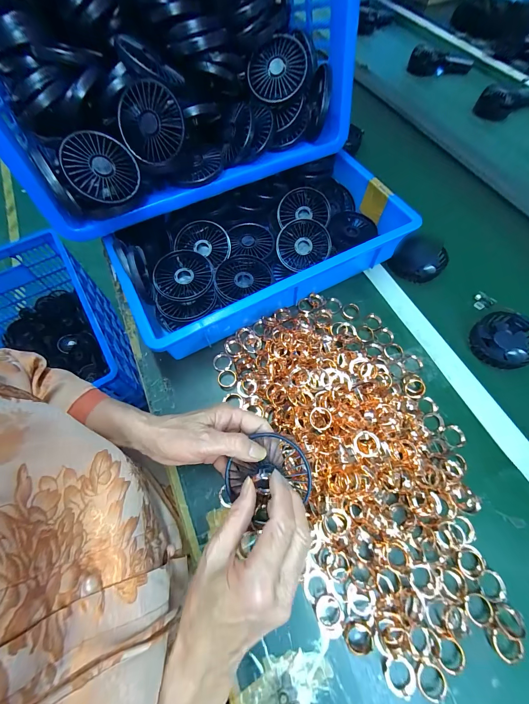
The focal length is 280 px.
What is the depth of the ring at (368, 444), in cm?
31.5
